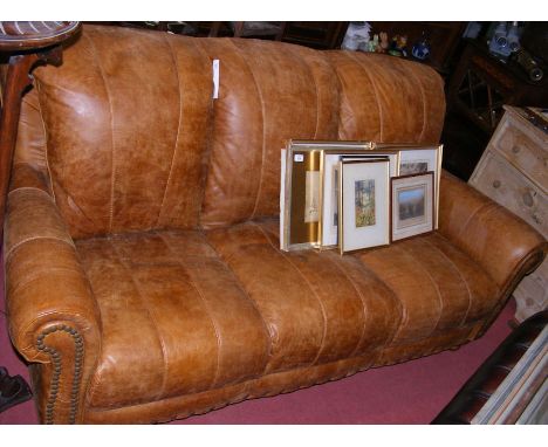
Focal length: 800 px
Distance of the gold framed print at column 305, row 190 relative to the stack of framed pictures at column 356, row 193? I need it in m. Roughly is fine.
Approximately 0.2 meters
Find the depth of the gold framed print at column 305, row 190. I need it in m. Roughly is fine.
Approximately 3.3 meters
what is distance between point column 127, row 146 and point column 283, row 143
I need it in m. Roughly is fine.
Approximately 0.7 meters
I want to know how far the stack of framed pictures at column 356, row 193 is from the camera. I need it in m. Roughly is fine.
Approximately 3.4 meters
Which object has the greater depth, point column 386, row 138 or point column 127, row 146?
Point column 386, row 138
